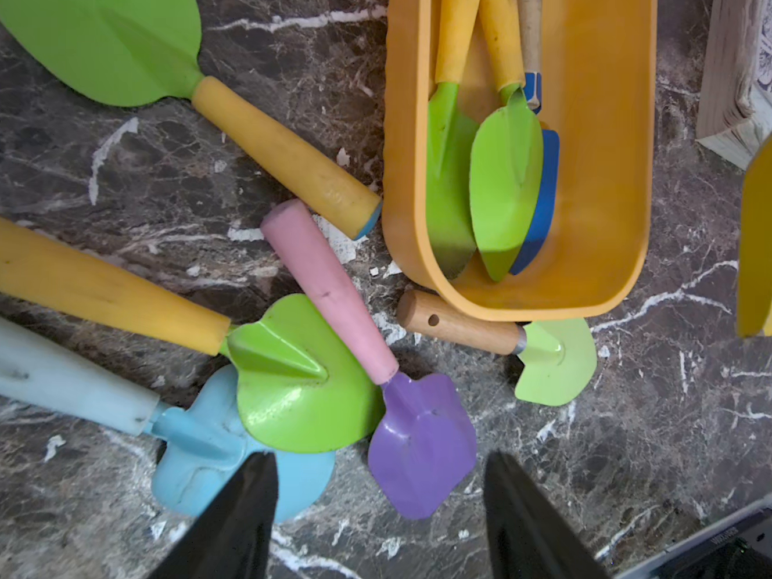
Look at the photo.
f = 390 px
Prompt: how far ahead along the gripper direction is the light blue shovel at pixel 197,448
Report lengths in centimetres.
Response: 6.3 cm.

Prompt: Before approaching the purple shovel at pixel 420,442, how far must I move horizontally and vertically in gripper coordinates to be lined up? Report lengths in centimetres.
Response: 2.3 cm to the right, then 10.4 cm down.

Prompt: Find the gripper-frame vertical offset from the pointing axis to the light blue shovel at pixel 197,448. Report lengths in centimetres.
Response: 7.2 cm down.

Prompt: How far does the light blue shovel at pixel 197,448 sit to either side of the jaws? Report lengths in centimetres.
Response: 8.6 cm to the left.

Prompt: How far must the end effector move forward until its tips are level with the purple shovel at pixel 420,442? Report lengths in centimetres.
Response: 9.1 cm.

